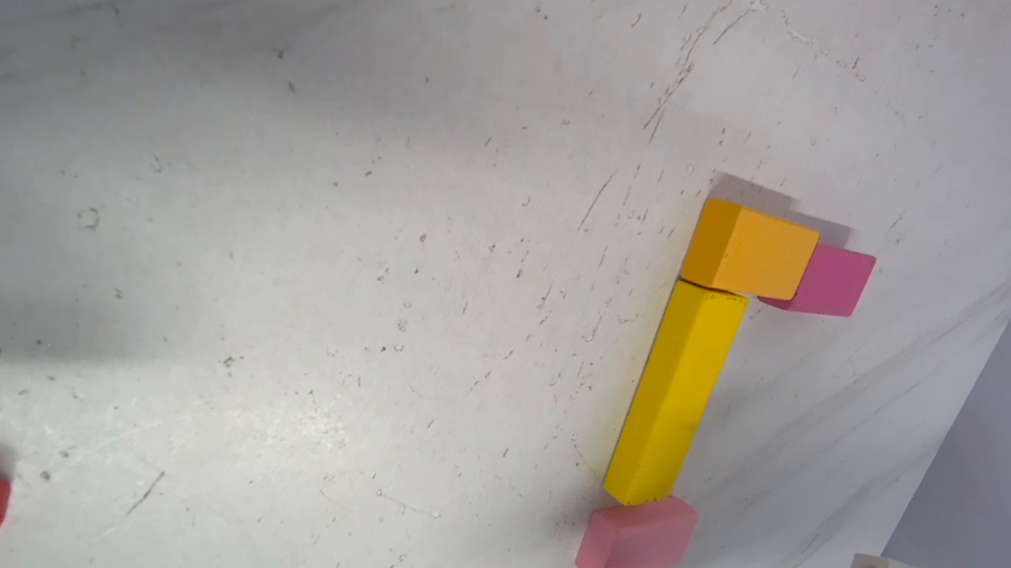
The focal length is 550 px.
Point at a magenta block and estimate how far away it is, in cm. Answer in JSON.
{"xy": [835, 280], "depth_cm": 24.8}
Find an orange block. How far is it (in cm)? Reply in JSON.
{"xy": [747, 249], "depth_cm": 20.6}
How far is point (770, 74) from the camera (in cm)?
20.0
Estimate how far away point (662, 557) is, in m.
0.264
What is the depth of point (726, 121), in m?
0.197
